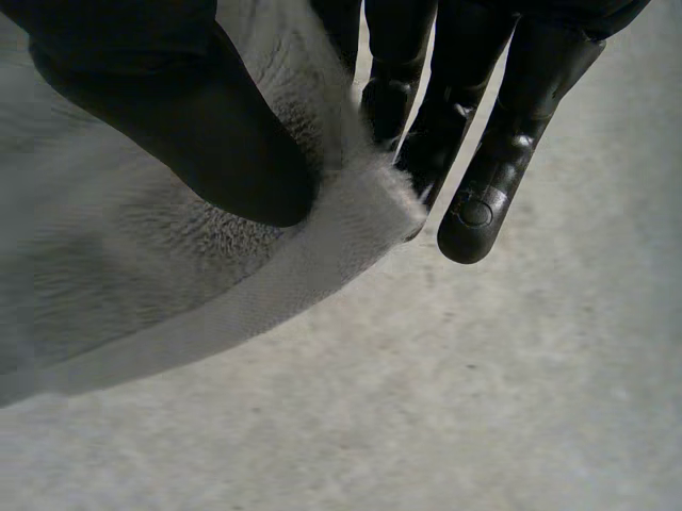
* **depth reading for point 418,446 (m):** 0.672
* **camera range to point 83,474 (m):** 0.510
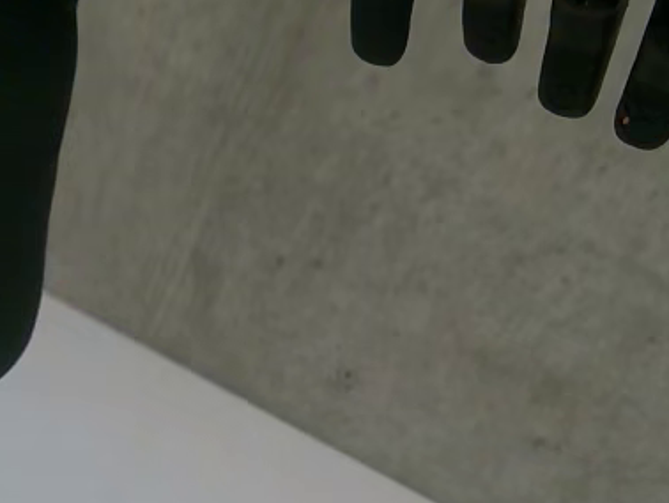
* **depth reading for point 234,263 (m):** 0.726
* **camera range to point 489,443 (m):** 0.681
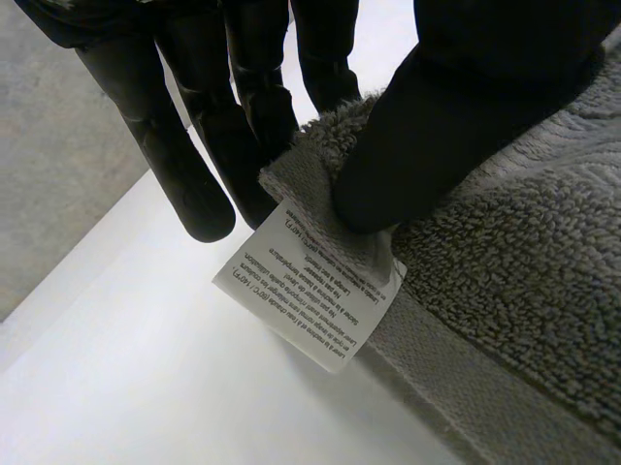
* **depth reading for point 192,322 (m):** 0.220
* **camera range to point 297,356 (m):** 0.160
